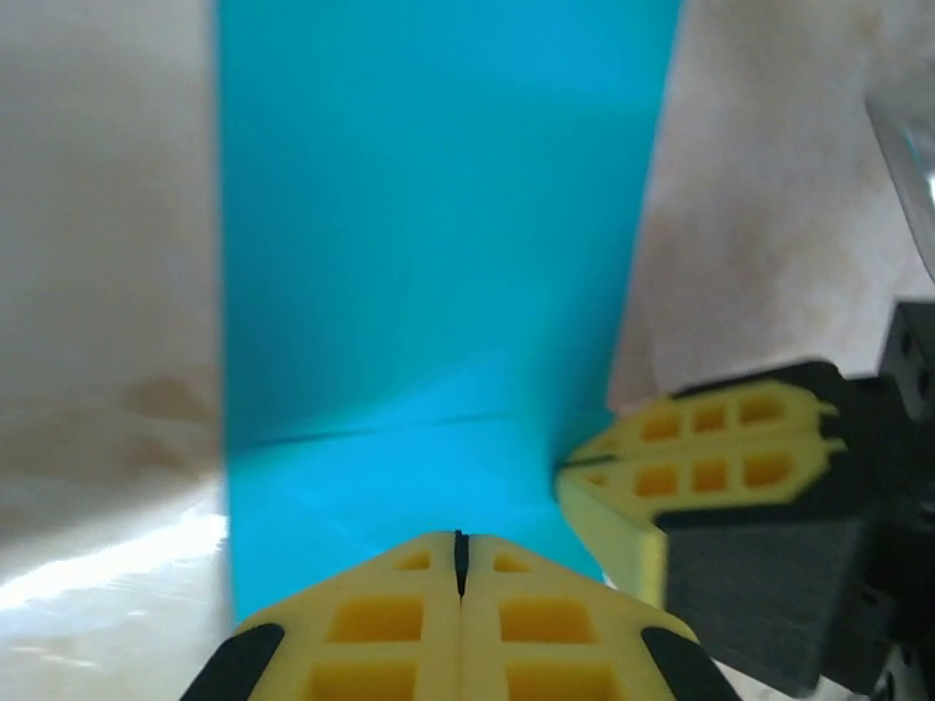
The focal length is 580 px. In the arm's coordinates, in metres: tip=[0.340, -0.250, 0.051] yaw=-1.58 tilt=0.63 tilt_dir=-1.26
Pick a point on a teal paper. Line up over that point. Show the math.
Teal paper: at (436, 161)
Going straight down, the gripper lands at: (364, 478)
Gap right in the image ~ 0.017 m
Gap up in the image ~ 0.065 m
Image right, in the arm's axes = (cos(yaw), sin(yaw)) = (cos(-1.58), sin(-1.58)) = (-0.009, -1.000)
Image up, in the arm's axes = (-sin(yaw), cos(yaw)) = (1.000, -0.009)
Move = gap right * image right + gap up * image up = 0.017 * (-0.009, -1.000) + 0.065 * (1.000, -0.009) = (0.065, -0.018) m
New position = tip + move = (0.340, -0.250) + (0.065, -0.018) = (0.405, -0.268) m
Distance to move = sqrt(0.065**2 + (-0.018)**2) = 0.067 m
Already lined up (within 0.02 m)? 0.067 >= 0.02, so no
